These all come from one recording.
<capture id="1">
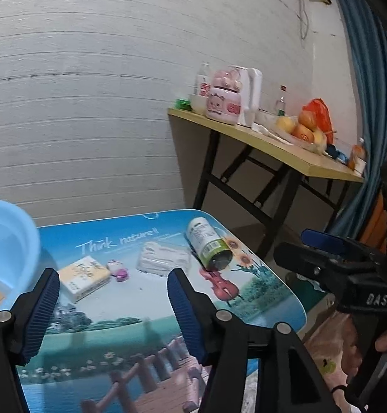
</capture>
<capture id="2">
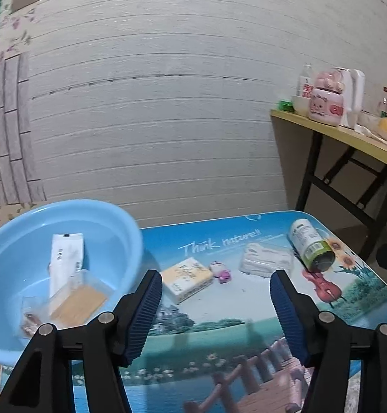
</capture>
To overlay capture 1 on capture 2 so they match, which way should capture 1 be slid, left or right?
Right
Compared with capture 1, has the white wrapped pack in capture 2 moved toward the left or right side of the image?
Right
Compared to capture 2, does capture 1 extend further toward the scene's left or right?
Right
